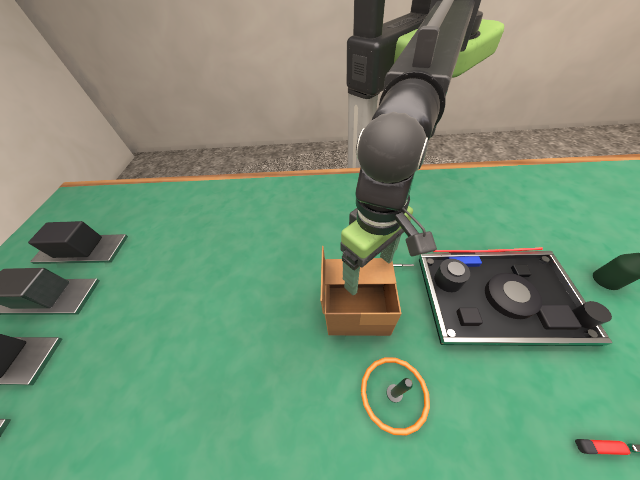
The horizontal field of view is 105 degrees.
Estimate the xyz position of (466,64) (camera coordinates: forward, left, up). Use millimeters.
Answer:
(806, -478, 573)

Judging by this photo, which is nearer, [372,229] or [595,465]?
[372,229]

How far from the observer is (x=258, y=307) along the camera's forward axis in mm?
616

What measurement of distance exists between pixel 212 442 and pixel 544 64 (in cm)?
298.1

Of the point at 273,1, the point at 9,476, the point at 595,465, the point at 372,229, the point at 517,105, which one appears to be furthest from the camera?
the point at 517,105

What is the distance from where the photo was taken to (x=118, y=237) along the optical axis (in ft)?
2.571

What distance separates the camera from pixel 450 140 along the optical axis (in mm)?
2316

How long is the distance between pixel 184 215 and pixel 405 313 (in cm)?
75.6

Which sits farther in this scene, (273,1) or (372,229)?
(273,1)

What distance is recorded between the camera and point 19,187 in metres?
1.643

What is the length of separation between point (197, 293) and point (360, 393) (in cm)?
46.6

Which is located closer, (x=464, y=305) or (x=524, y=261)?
(x=464, y=305)

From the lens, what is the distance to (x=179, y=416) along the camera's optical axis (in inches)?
19.24

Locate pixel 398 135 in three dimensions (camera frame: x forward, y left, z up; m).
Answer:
(0.237, -0.075, 0.100)

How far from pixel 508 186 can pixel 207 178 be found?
3.485 feet

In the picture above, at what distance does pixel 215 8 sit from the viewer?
1.709 meters

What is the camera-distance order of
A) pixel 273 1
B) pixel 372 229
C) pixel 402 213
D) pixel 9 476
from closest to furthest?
pixel 402 213, pixel 372 229, pixel 9 476, pixel 273 1

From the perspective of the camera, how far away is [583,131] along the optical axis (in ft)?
7.345

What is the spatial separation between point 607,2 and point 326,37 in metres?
1.863

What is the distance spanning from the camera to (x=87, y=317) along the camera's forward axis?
636 millimetres

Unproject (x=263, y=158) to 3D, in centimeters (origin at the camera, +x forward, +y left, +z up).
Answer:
(237.9, 54.4, 78.5)

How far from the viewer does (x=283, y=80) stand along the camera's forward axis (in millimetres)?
2051

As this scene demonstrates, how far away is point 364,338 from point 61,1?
288.6cm
